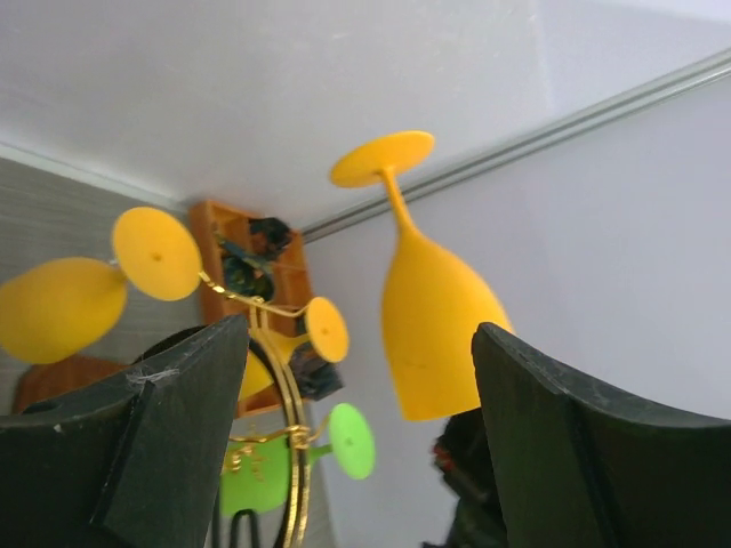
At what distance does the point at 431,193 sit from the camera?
88.1 cm

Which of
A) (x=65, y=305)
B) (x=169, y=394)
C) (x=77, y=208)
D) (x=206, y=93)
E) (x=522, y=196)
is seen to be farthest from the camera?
(x=522, y=196)

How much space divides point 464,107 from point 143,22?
1.436 ft

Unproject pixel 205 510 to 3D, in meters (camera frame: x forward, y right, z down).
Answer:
(0.111, -0.040, 0.059)

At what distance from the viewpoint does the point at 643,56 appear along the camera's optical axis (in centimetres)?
64.5

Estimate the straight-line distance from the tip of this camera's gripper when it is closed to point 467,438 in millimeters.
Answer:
198

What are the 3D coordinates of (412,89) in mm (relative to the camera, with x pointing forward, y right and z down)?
(601, 63, -251)

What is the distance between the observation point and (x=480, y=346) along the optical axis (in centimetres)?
13.8

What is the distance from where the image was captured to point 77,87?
18.44 inches

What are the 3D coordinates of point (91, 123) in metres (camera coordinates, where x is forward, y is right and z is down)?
(0.524, -0.324, -0.180)

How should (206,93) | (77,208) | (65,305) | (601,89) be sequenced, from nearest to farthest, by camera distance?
(65,305)
(206,93)
(77,208)
(601,89)

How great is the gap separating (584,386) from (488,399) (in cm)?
4.3

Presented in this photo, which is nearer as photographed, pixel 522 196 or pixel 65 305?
pixel 65 305

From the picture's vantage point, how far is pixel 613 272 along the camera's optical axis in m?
0.731

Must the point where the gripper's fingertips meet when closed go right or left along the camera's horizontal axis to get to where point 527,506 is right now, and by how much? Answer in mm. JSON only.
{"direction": "right", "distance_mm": 38}

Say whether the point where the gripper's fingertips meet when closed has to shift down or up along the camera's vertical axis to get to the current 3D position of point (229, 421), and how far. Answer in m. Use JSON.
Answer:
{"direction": "down", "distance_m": 0.025}

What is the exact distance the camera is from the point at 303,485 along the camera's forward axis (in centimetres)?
34.5

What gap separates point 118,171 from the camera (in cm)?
62.4

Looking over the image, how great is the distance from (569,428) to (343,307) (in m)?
0.867

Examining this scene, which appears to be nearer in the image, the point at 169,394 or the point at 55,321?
the point at 169,394

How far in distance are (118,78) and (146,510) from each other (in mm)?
514

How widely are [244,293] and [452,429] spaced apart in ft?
1.636

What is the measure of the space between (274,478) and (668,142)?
2.522 feet

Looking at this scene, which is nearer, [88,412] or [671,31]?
[88,412]

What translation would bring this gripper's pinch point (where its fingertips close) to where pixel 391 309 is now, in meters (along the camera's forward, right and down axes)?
(0.138, 0.018, 0.005)

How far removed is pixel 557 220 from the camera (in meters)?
0.778

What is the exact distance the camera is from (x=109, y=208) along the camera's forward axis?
1.991 ft
